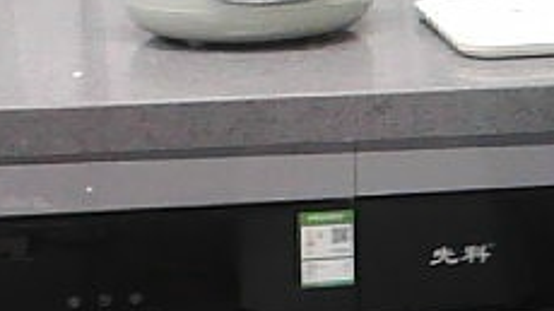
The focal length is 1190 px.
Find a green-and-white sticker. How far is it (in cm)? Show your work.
Position in the image: (326, 235)
Endpoints: (326, 210), (326, 285)
Apparent span = 285 - 210 = 75 px
Real span ~ 6.3 cm
Depth = focal length * real span / apparent span = 1190 * 6.3 / 75 = 100.0 cm
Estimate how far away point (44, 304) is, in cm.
95.7
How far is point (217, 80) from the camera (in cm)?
97.3
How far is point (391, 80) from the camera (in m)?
0.957
